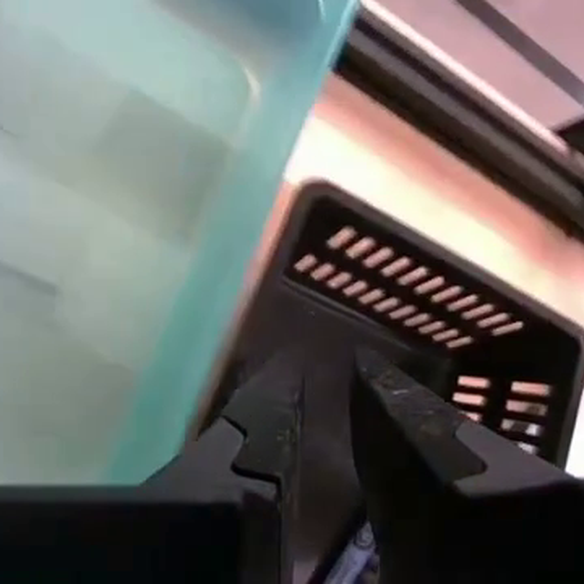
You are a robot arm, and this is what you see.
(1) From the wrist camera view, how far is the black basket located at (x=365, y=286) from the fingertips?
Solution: Approx. 8.0 cm
